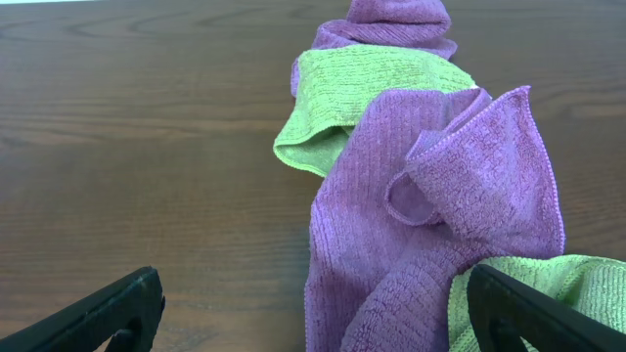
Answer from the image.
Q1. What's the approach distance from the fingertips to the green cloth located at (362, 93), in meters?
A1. around 0.181m

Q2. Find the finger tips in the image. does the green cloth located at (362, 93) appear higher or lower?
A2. higher

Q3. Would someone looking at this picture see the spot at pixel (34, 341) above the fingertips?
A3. no

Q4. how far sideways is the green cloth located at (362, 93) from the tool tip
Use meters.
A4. right 0.040m

